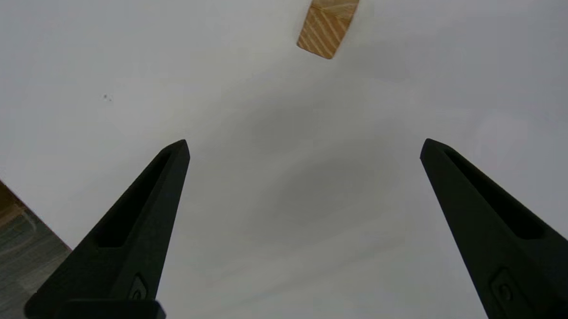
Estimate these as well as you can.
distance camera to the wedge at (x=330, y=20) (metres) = 0.175
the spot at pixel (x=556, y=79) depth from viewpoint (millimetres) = 192
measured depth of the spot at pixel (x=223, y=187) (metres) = 0.248
